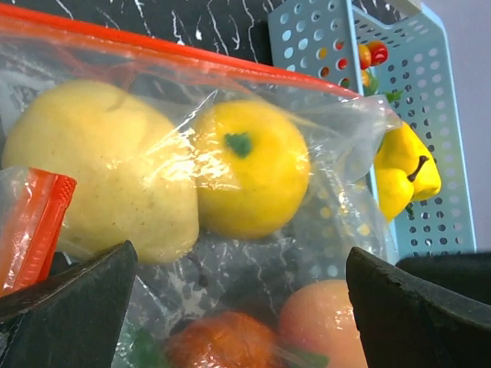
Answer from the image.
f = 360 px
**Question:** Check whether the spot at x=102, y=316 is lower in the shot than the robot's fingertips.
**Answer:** Yes.

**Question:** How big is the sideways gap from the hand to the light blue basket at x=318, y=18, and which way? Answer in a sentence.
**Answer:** The off-center distance of the light blue basket at x=318, y=18 from the gripper centerline is 55mm to the right.

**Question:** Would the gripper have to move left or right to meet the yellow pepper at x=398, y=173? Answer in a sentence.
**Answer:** The yellow pepper at x=398, y=173 is positioned to the gripper's right.

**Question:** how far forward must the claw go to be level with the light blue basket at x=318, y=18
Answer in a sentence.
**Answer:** Along where the gripper points, the separation between its tips and the light blue basket at x=318, y=18 is 187mm.

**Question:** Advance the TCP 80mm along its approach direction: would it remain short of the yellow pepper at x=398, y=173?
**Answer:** yes

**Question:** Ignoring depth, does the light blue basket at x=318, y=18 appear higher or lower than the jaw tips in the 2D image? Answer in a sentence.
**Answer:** The light blue basket at x=318, y=18 is higher in the 2D image.

